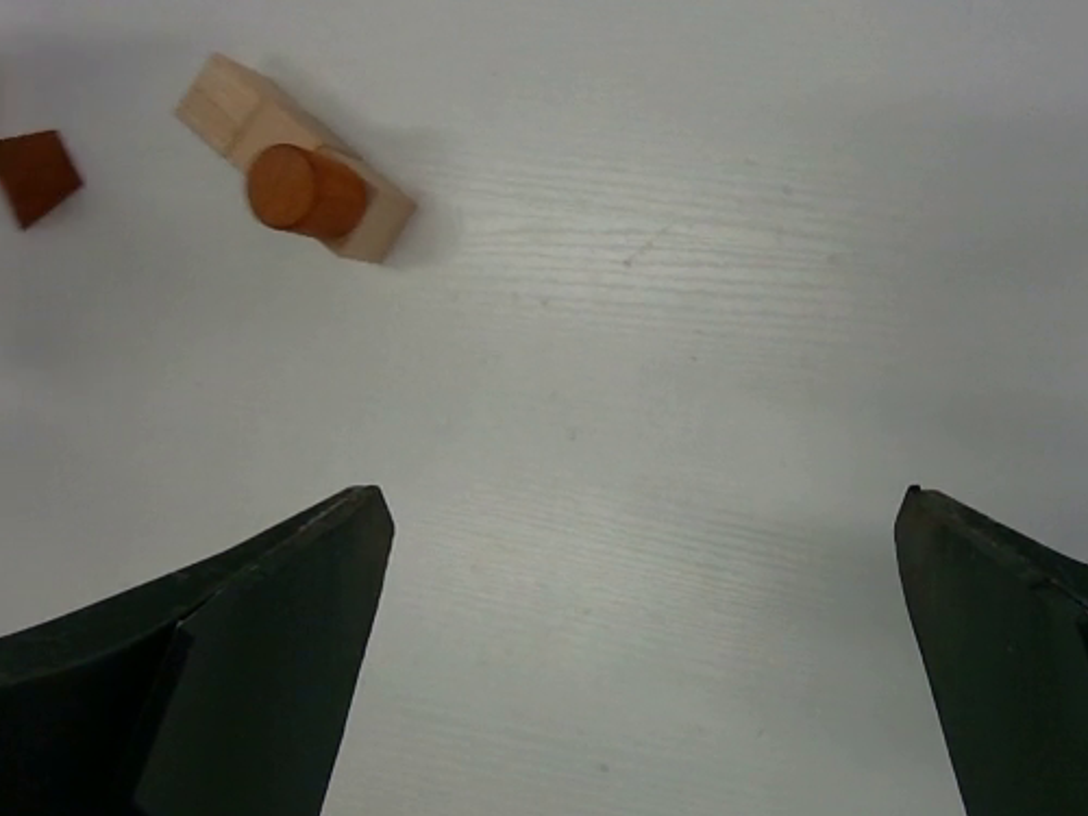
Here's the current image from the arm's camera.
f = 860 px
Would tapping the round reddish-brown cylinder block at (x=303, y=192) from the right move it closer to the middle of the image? no
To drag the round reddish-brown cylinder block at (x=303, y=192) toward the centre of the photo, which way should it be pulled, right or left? right
